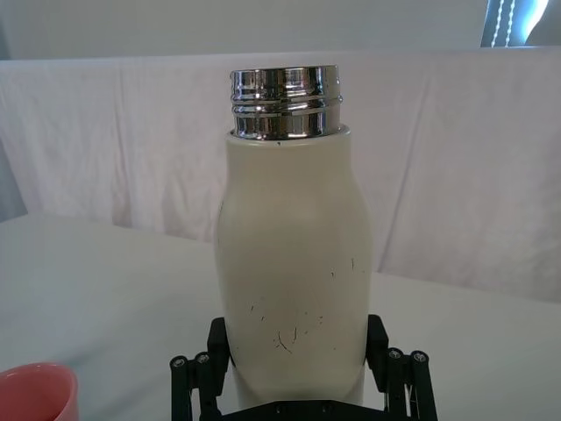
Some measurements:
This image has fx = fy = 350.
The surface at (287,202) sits 4.6 in from the camera.
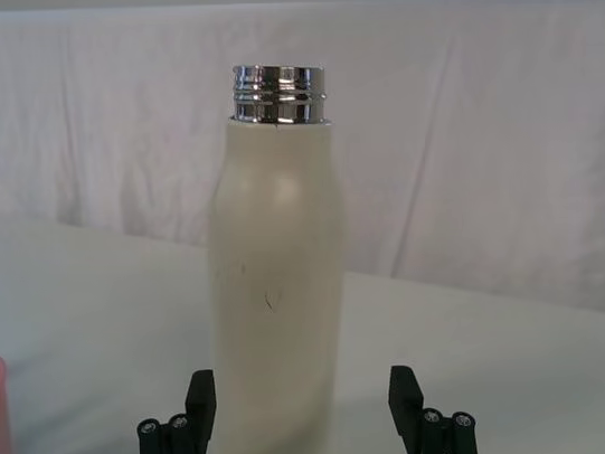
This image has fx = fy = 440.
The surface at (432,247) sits 21.7 in from the camera.
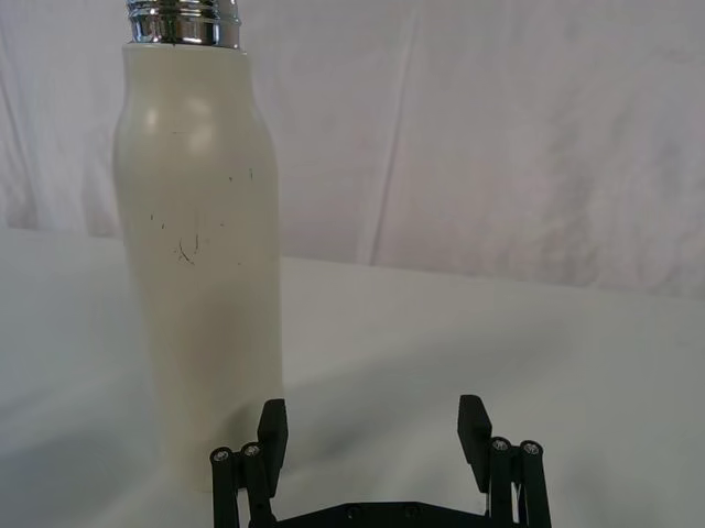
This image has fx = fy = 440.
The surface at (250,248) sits 7.0 in from the camera.
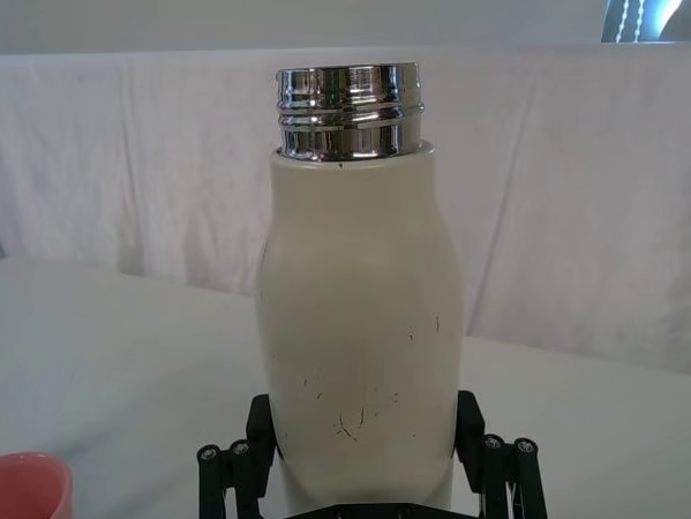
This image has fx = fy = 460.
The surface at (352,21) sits 27.9 in from the camera.
